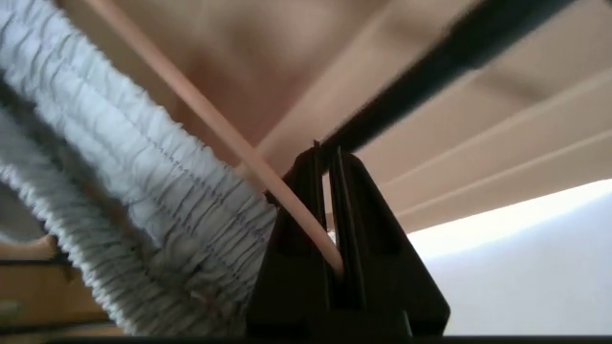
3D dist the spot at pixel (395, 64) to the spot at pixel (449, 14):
3.4 inches
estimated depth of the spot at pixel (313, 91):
17.3 inches
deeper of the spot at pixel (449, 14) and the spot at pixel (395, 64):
The spot at pixel (395, 64)
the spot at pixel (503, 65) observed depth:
18.1 inches
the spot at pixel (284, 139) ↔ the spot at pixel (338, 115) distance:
4.3 inches
